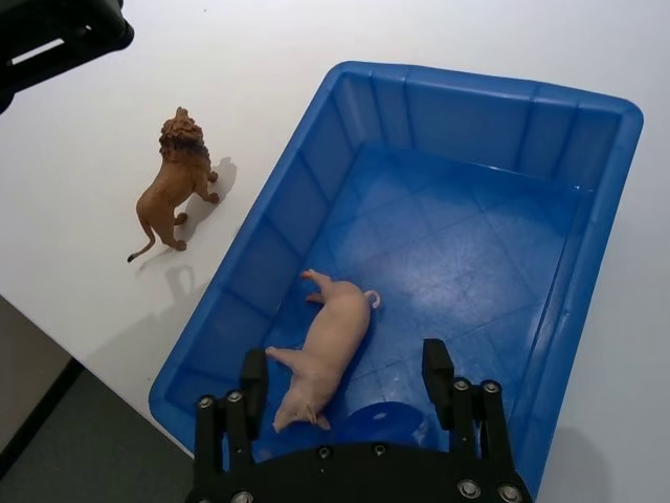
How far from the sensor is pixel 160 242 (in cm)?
35.2

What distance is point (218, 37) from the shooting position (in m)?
0.438

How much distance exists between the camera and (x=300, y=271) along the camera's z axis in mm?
295

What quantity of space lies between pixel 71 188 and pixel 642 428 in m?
0.491

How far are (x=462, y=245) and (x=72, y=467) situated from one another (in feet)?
3.924

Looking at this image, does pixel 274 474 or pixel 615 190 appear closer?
pixel 274 474

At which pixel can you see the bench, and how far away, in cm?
[315, 30], 40.2 cm

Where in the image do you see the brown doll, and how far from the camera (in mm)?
[173,189], 308 mm

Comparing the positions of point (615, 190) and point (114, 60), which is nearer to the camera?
point (615, 190)

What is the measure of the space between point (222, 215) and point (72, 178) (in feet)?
0.621

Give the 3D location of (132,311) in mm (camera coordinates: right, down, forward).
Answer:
(-162, 48, 332)

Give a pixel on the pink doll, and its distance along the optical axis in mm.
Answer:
(324, 350), 242 mm

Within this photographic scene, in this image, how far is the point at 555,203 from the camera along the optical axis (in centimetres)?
26.7

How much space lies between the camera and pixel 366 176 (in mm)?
312

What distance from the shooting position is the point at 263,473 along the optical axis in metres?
0.106

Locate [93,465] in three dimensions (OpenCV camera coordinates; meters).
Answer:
(-0.595, 0.534, 1.019)

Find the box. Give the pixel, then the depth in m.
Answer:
[470, 77], 0.238 m

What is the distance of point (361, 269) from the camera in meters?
0.285

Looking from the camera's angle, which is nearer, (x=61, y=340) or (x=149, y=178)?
(x=61, y=340)

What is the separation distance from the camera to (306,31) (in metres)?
0.405

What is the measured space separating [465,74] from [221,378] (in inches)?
9.15
